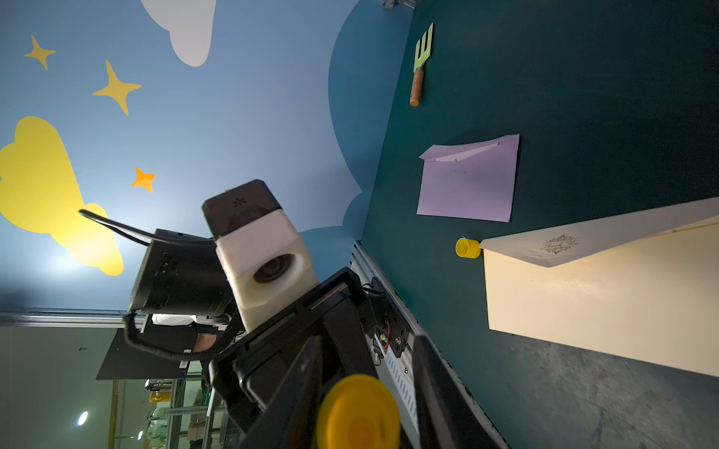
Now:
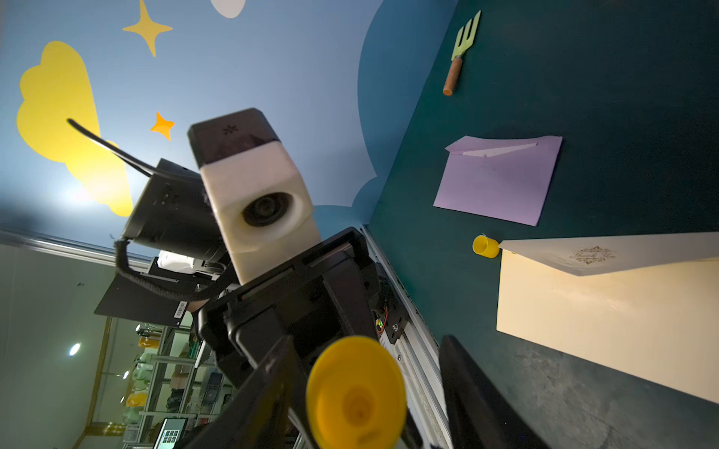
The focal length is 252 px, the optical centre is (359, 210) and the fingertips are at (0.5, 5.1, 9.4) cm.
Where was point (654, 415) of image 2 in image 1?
[636, 391]
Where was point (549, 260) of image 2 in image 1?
[522, 255]
